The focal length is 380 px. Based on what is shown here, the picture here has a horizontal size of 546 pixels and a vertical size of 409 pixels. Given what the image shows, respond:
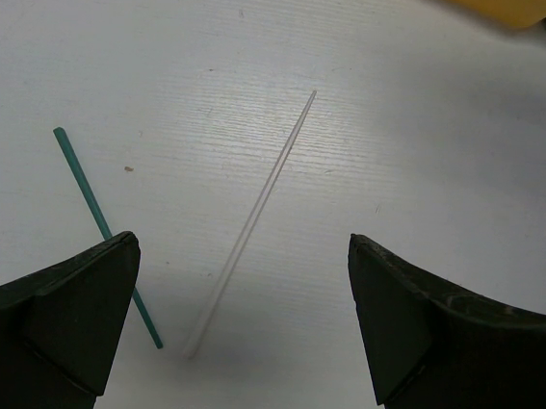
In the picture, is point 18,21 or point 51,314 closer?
point 51,314

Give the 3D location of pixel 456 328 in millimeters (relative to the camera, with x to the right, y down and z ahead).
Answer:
(33, 22, 70)

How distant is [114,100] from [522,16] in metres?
0.325

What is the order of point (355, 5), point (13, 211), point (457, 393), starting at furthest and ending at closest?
point (355, 5), point (13, 211), point (457, 393)

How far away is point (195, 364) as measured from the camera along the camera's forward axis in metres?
0.294

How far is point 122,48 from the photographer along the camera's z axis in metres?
0.291

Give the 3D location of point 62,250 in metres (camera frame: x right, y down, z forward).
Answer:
(-0.164, 0.036, 0.286)

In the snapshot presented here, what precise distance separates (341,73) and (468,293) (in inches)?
9.76

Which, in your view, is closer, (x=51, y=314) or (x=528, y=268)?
(x=51, y=314)

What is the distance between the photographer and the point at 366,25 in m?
0.306

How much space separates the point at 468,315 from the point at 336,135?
245 mm

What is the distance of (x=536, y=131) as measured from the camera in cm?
31.6

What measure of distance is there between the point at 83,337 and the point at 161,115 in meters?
0.222

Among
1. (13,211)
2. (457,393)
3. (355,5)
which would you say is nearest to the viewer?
(457,393)

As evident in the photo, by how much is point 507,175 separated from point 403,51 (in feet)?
0.433

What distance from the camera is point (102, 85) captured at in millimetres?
289

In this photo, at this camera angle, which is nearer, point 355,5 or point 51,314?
point 51,314

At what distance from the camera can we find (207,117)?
29.5 cm

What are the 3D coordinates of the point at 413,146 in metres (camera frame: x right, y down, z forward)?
(0.113, -0.047, 0.308)

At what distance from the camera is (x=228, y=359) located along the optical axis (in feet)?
0.971

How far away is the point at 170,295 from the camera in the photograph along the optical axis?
29.3 cm

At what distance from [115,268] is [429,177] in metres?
0.260

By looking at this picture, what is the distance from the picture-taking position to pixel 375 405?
305 mm
